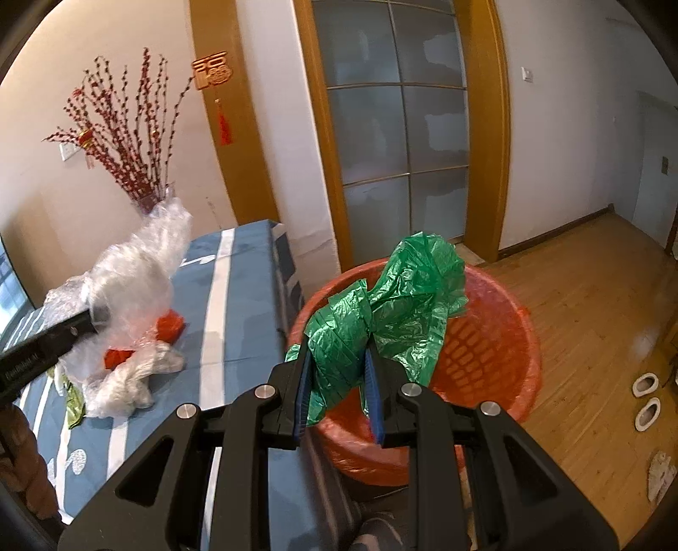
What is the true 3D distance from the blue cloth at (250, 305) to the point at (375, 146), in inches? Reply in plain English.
~46.2 in
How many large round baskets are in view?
There is one large round basket.
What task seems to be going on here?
Putting plastic bags into a basket
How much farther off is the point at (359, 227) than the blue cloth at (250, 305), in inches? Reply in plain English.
Roughly 44.6 in farther from the camera.
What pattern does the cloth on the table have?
White stripes on blue
